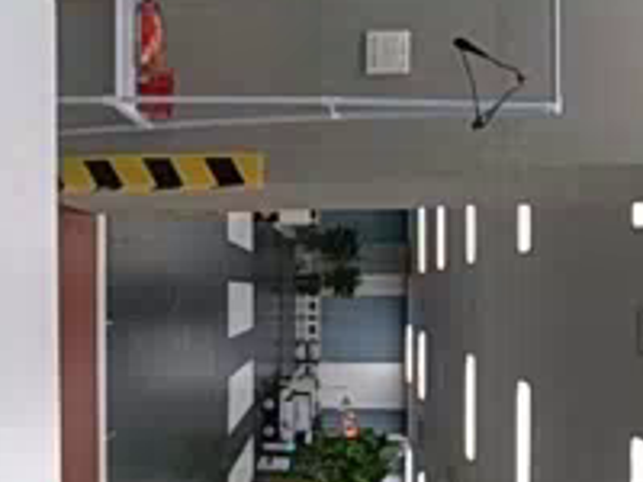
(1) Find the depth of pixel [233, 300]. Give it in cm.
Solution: 683.4cm
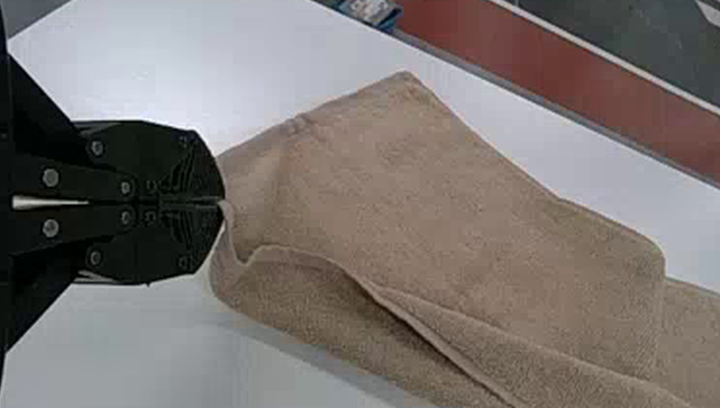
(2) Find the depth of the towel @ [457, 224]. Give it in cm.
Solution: 34.9cm
